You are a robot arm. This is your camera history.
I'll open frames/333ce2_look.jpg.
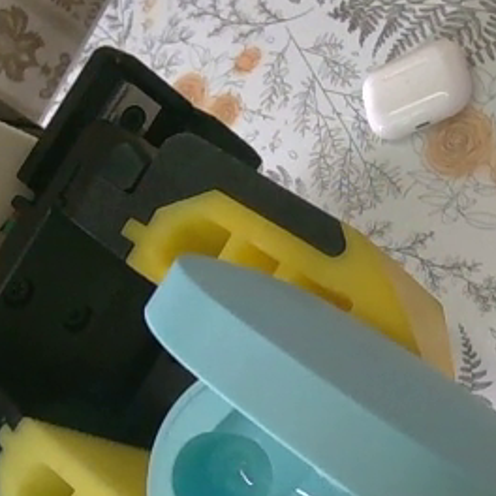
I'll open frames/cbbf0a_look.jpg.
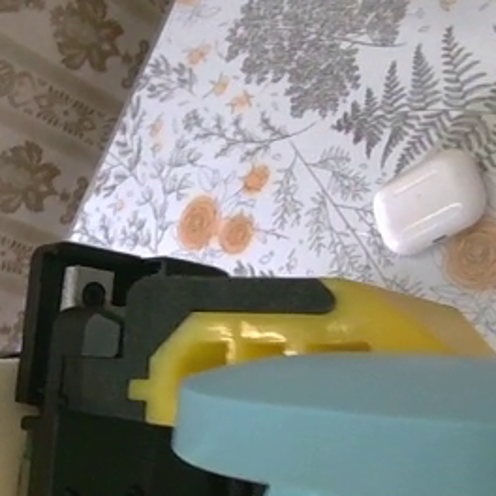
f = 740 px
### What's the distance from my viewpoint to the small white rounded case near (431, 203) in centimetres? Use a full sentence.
The photo places the small white rounded case near (431, 203) at a depth of 37.9 centimeters.

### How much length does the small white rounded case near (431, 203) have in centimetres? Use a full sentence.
Along its longest axis, the small white rounded case near (431, 203) measures 6.1 centimeters.

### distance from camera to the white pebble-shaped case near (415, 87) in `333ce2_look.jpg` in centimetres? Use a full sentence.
The camera sees the white pebble-shaped case near (415, 87) in `333ce2_look.jpg` at a depth of 39.6 centimeters.

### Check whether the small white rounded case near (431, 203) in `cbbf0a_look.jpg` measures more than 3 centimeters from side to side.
yep

